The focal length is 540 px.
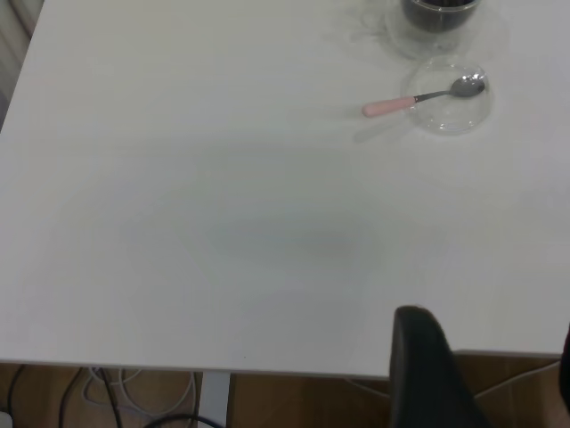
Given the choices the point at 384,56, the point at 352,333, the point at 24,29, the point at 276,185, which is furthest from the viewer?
the point at 24,29

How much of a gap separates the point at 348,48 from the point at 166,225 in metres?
0.271

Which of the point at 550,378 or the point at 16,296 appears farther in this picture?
the point at 550,378

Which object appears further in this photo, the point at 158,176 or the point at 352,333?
the point at 158,176

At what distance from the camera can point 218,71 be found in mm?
580

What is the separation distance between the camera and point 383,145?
1.754 ft

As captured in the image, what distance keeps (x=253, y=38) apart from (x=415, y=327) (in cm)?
53.8

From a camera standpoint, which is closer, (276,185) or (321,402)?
(276,185)

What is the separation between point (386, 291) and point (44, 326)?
0.297 metres

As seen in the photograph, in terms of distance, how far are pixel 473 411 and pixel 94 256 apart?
0.463 m

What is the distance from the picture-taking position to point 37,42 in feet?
1.985

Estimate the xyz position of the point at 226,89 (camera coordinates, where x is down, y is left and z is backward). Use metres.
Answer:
(-0.136, 0.067, -0.570)

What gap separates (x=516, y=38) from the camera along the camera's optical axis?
58.3cm

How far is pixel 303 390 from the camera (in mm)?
1238

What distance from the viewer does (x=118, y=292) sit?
483 millimetres

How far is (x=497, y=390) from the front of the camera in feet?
4.019

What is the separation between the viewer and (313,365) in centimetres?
45.1

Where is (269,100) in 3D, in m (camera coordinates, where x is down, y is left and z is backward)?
(-0.124, 0.022, -0.562)

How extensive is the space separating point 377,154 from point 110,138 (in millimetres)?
266

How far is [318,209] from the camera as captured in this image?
50.8cm

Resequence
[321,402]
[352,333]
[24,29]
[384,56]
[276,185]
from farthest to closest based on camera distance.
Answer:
[321,402]
[24,29]
[384,56]
[276,185]
[352,333]

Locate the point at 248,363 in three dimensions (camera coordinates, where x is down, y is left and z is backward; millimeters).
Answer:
(119, 36, -453)

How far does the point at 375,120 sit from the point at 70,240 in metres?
0.313
